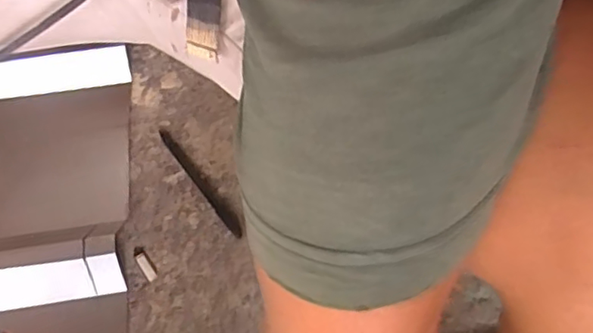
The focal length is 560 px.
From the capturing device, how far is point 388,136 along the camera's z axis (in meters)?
0.156

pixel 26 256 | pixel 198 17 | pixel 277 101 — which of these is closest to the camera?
pixel 277 101

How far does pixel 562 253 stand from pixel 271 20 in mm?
129

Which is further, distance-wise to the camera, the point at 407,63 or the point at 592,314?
the point at 592,314

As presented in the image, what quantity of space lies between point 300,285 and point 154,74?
0.544 m

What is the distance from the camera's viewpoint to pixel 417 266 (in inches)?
7.09

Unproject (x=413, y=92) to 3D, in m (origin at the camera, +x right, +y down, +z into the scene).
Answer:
(0.032, -0.020, 0.150)

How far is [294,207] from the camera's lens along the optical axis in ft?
0.589

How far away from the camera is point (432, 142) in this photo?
156mm

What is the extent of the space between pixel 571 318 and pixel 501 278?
0.030 metres

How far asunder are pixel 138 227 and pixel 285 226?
44.5 centimetres

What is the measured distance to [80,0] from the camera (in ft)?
1.357

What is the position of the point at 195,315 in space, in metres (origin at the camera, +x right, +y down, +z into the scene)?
(-0.098, 0.144, 0.558)

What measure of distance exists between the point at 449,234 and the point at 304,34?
80 millimetres

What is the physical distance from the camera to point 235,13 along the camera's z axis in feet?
1.125

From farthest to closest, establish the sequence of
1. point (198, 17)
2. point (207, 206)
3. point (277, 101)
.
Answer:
point (207, 206) > point (198, 17) > point (277, 101)

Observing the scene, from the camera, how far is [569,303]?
0.199 m

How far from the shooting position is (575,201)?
18.6cm

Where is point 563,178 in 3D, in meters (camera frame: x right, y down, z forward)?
(0.091, 0.004, 0.188)

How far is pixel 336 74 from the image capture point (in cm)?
15.3

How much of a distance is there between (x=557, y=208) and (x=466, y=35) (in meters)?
0.083

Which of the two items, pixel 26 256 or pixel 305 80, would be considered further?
pixel 26 256

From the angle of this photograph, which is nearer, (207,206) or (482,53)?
(482,53)
